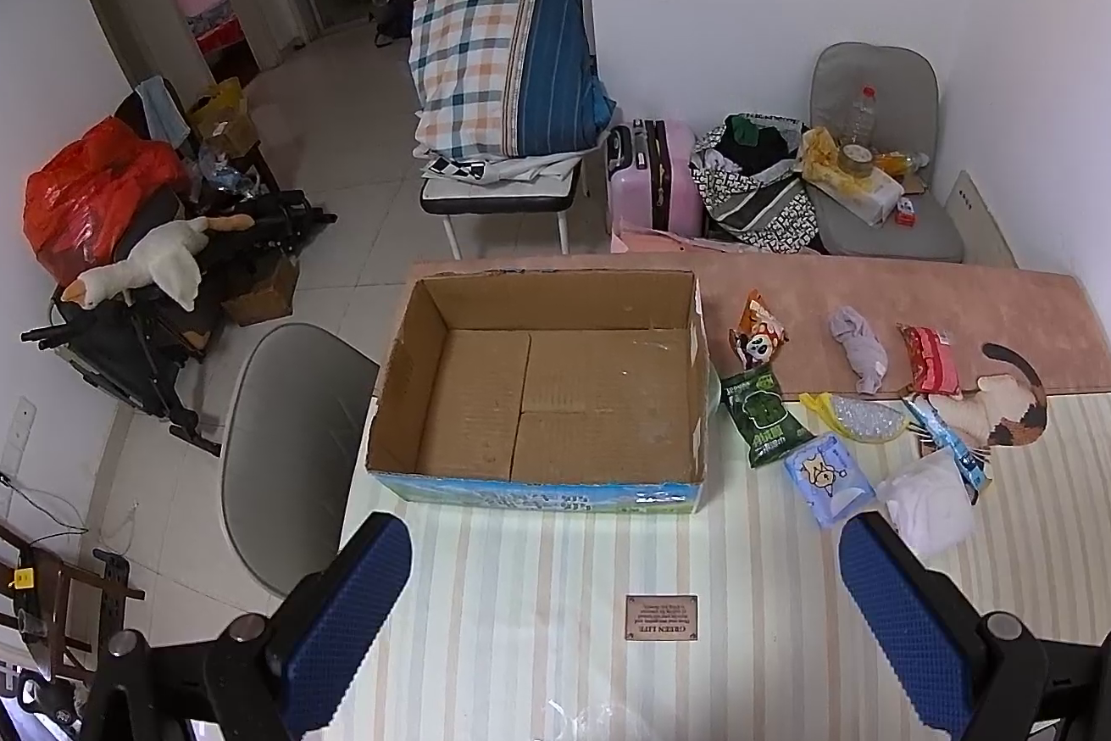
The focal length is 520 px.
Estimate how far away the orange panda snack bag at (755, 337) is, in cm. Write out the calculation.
Physical span: about 6.9 cm
Edge pixels: (740, 314), (771, 359)
Span in the image = sqrt((771 - 740)^2 + (359 - 314)^2) = 55 px
Depth = focal length * physical span / span in the image = 520 * 6.9 / 55 = 65.2 cm
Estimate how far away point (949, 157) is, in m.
1.174
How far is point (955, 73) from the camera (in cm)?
105.2
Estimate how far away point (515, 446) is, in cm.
59.3
